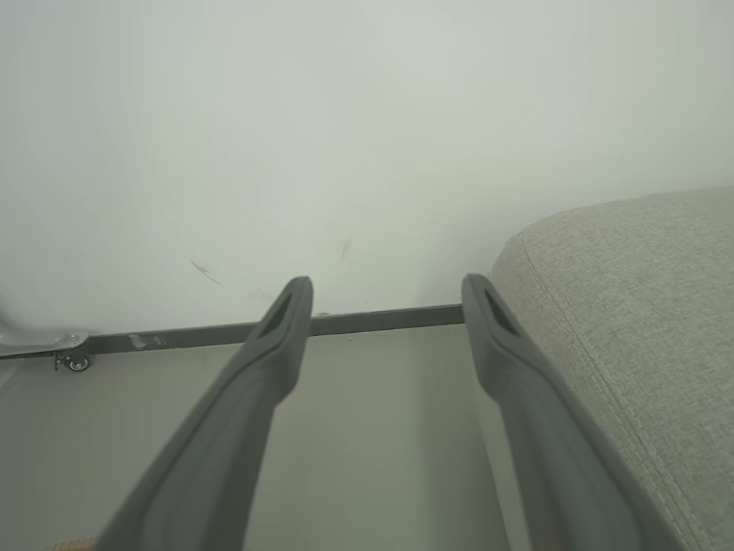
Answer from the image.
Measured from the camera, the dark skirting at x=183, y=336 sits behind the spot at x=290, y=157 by 21 centimeters.
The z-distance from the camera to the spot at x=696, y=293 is 22 centimeters.
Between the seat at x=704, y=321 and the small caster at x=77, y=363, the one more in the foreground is the seat.
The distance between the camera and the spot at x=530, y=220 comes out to 63 centimeters.
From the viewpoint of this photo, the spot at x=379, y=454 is 55 centimeters away.
